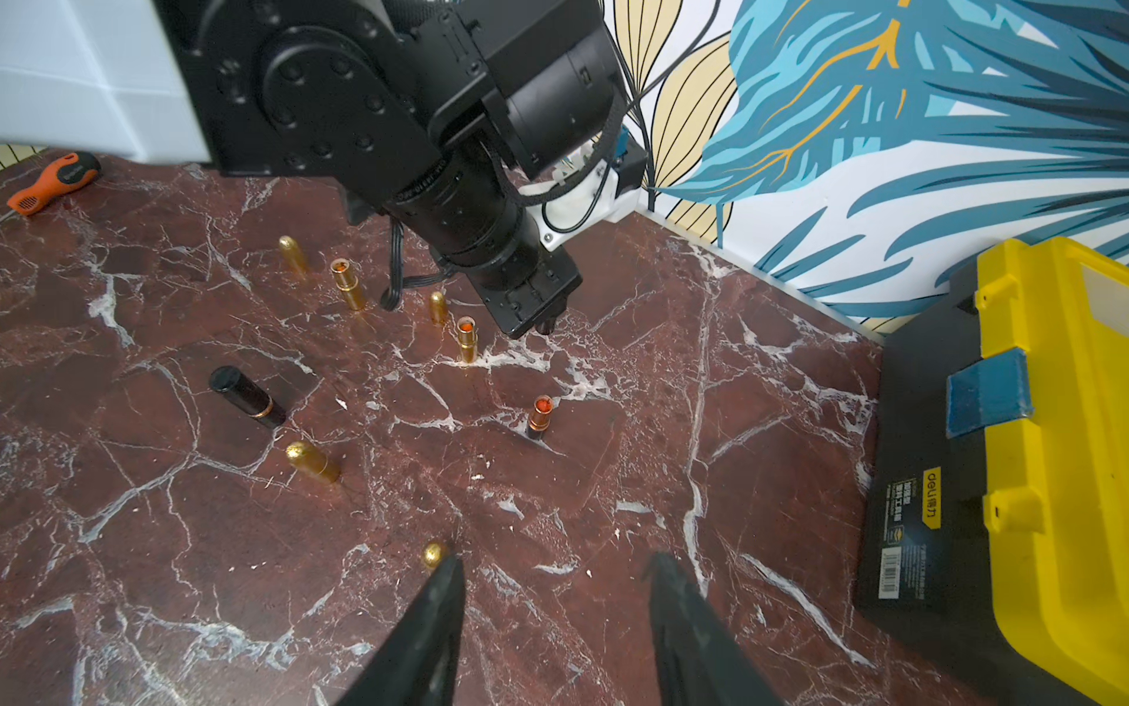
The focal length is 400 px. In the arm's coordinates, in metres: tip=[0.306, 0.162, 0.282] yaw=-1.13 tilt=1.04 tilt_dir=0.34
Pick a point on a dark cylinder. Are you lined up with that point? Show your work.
Dark cylinder: pixel (229, 380)
Spot straight below the gripper: (496, 604)
Offset right in the image ~ -0.210 m
Offset up in the image ~ 0.125 m
Image right, in the arm's axes = (cos(yaw), sin(yaw)) = (cos(-1.13), sin(-1.13)) = (0.427, -0.904)
Image up, in the arm's axes = (-sin(yaw), cos(yaw)) = (0.904, 0.427)
Move = offset right * image right + offset up * image up = -0.210 * (0.427, -0.904) + 0.125 * (0.904, 0.427) = (0.023, 0.243) m
Target = tip + move = (0.306, 0.162) + (0.023, 0.243) = (0.329, 0.405) m
Distance to move = sqrt(0.023**2 + 0.243**2) = 0.244 m
Lined up (within 0.02 m)? 0.244 >= 0.02, so no
